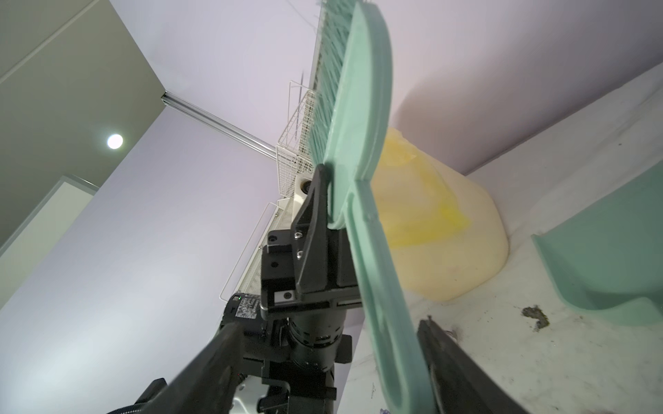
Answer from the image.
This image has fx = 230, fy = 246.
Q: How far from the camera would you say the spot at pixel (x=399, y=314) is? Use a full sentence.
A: The range from the camera to the spot at pixel (x=399, y=314) is 0.077 m.
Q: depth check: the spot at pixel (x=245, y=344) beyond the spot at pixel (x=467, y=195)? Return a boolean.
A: false
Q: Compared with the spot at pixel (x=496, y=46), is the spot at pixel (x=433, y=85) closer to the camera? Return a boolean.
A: false
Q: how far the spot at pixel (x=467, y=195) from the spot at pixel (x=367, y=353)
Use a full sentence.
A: The distance from the spot at pixel (x=467, y=195) to the spot at pixel (x=367, y=353) is 0.482 m.
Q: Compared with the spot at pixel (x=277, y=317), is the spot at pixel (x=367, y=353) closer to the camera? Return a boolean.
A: false
